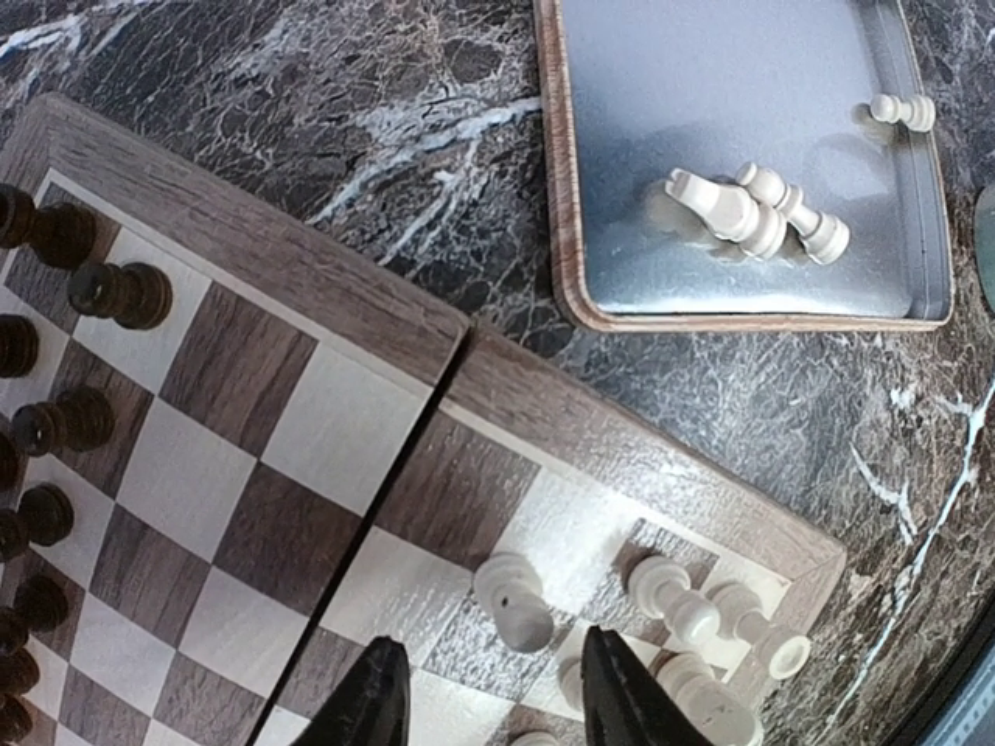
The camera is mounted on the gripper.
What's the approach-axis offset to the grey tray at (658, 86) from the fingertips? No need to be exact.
Around 4 in
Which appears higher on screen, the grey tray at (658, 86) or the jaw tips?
The grey tray at (658, 86)
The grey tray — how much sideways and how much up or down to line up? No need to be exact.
Right: 2 in; up: 4 in
